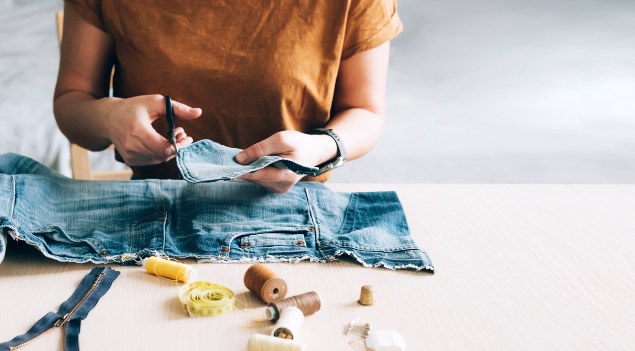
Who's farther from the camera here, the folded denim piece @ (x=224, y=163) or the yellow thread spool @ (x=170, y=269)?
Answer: folded denim piece
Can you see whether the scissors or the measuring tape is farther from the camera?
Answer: scissors
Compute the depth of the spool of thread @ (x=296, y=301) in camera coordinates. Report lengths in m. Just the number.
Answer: 0.56
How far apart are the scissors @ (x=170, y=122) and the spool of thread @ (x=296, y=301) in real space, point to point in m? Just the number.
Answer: 0.33
